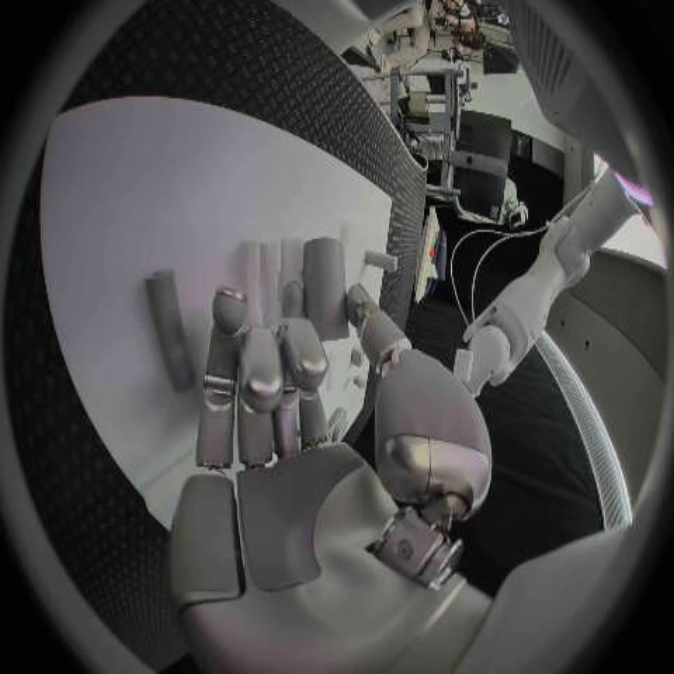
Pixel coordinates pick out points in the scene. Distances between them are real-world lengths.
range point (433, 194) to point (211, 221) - 130.0 cm
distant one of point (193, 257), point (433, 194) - point (433, 194)
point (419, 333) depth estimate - 137.8 cm
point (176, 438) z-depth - 9.6 cm
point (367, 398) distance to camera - 49.2 cm
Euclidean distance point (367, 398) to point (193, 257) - 47.4 cm
